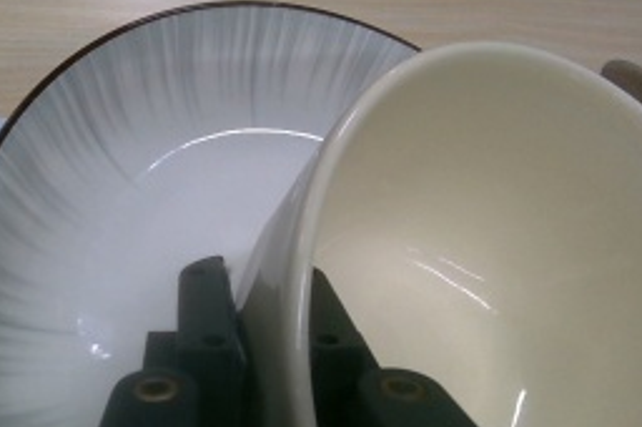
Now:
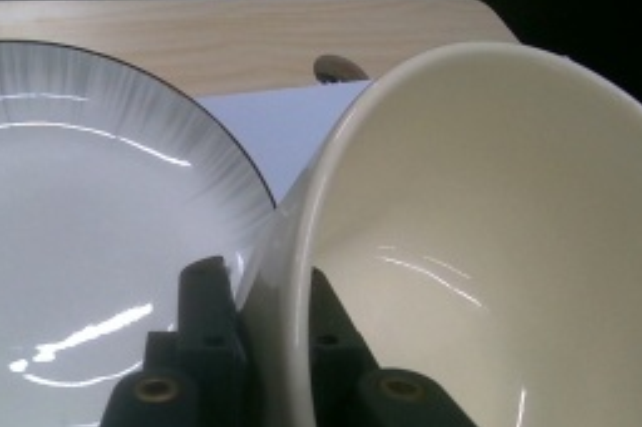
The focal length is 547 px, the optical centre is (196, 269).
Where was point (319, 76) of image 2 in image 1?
hidden
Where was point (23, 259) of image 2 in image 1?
hidden
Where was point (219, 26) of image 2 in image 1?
[489, 12]
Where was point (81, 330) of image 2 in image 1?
out of view
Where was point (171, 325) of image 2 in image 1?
out of view
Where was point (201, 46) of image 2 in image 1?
[467, 37]
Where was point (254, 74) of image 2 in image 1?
hidden
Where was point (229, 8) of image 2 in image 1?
out of view
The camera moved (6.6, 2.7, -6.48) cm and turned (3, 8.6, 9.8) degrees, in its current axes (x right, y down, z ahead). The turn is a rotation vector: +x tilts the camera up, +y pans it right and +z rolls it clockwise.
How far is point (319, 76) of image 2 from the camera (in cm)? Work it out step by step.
Same point in image 1: hidden, so can't triangulate
Depth ≈ 37.1 cm
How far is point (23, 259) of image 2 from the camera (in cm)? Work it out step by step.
Same point in image 1: hidden, so can't triangulate
Depth ≈ 21.3 cm
